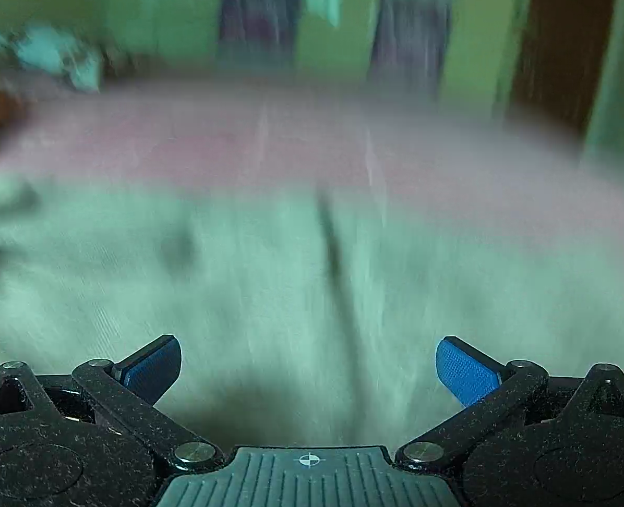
<question>Camera distance of point column 3, row 85?</question>
<answer>roughly 21.4 inches</answer>
<question>depth from camera for point column 611, row 116</question>
<answer>roughly 87.7 inches</answer>
<question>Distance of point column 433, row 200 from the lens?</question>
<answer>roughly 14.4 inches</answer>
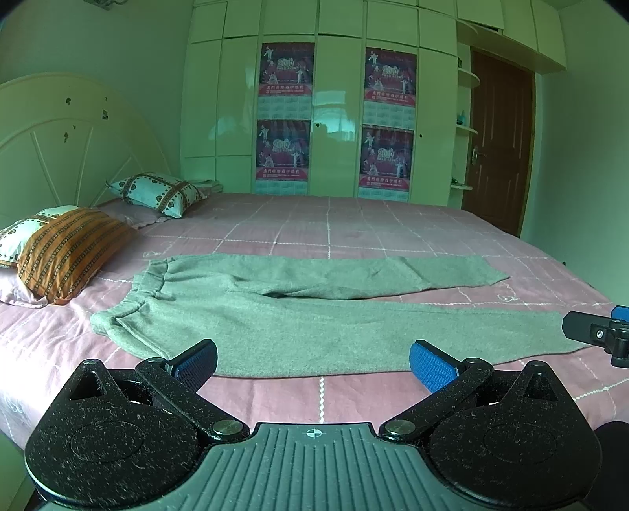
<question>Camera distance of point column 208, row 35?</question>
<answer>roughly 63.9 inches</answer>
<question>depth from camera for point column 116, row 143</question>
<answer>roughly 46.5 inches</answer>
<question>Distance of point column 272, row 399 from the lens?</question>
<answer>roughly 12.6 inches</answer>
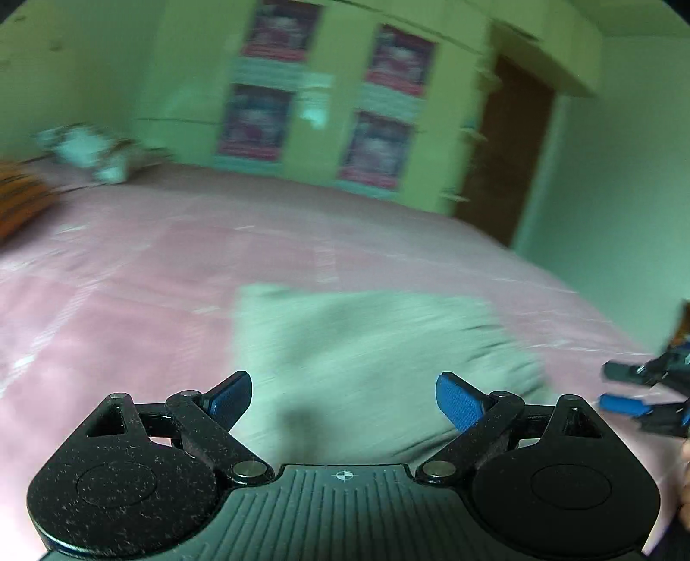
<question>Camera distance of point column 508, row 536?</question>
<answer>roughly 1.7 inches</answer>
<question>depth from camera for point column 575, row 103</question>
<answer>roughly 84.5 inches</answer>
<question>Distance of point column 242, row 461 from the lens?</question>
<answer>roughly 2.6 inches</answer>
